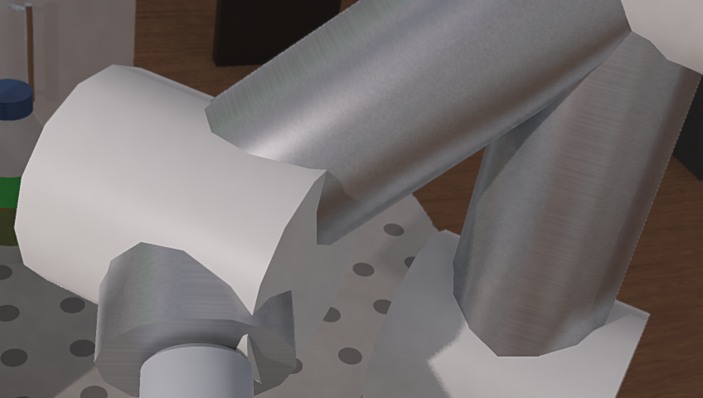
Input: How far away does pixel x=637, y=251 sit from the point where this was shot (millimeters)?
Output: I'd say 2281 mm.
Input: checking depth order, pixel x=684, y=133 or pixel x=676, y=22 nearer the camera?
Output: It's pixel x=676, y=22.
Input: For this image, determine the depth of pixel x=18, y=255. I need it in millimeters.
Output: 715 mm from the camera.
